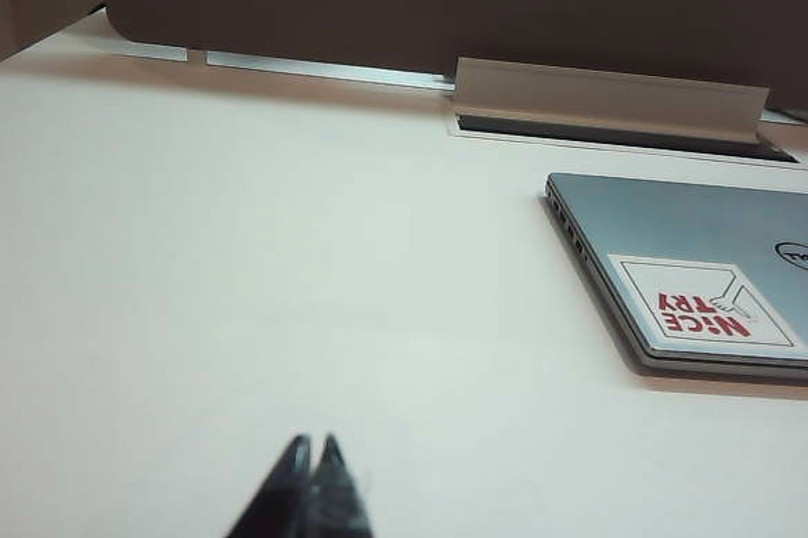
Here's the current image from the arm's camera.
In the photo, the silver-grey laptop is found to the right of the gripper.
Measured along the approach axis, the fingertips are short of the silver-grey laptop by 29.5 cm.
